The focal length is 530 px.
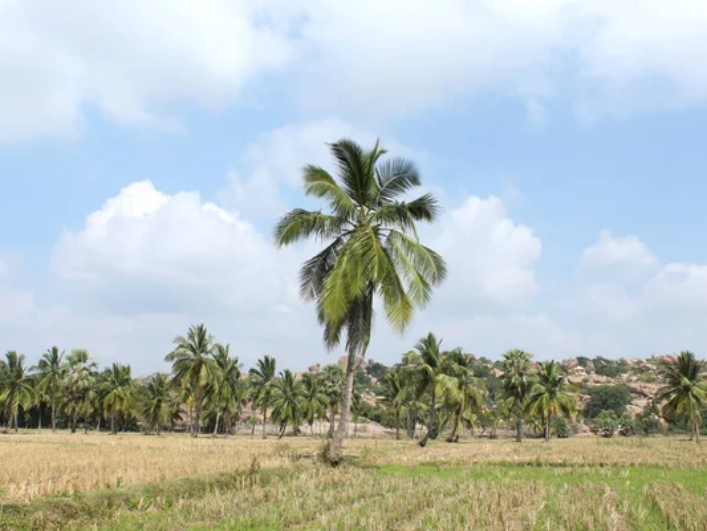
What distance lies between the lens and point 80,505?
35.9 ft

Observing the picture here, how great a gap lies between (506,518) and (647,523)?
8.18 ft

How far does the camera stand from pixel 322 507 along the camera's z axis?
38.6 feet

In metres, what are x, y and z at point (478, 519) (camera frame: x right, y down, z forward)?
(2.33, 4.74, 9.97)

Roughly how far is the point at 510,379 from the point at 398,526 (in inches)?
1948

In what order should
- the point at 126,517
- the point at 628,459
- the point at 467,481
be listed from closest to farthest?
the point at 126,517
the point at 467,481
the point at 628,459

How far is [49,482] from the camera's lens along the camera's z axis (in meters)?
13.5

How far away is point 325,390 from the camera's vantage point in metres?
73.1

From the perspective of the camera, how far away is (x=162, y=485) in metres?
13.7

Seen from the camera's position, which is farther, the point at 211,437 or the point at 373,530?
the point at 211,437

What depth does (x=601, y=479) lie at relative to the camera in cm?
1695

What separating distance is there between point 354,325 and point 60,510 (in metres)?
13.1

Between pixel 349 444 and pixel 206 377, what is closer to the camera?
pixel 349 444

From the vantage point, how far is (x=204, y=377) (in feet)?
178

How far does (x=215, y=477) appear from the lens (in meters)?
15.4

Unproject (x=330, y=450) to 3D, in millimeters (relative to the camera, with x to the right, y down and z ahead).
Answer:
(-898, 7390, 21363)

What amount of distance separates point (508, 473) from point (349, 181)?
13.0 meters

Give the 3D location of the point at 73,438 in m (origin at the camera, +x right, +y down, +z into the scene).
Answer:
(-23.14, 14.31, 44.31)

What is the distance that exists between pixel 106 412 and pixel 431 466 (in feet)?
199

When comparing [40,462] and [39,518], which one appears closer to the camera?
[39,518]

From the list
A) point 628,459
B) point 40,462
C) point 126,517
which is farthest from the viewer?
point 628,459

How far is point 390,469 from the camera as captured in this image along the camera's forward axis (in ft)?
68.3

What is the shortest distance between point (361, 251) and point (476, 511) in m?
11.3
